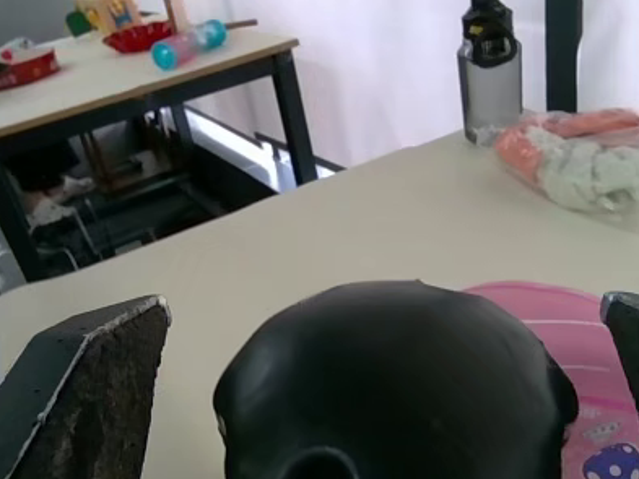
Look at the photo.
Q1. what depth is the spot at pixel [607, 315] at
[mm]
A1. approximately 96 mm

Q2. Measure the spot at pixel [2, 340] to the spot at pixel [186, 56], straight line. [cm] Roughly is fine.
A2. approximately 107 cm

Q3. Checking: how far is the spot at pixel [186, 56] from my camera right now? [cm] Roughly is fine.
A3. approximately 160 cm

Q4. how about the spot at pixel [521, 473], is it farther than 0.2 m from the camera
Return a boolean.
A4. false

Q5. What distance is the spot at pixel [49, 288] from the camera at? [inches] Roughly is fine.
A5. approximately 31 in

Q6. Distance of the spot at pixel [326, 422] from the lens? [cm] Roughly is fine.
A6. approximately 7 cm

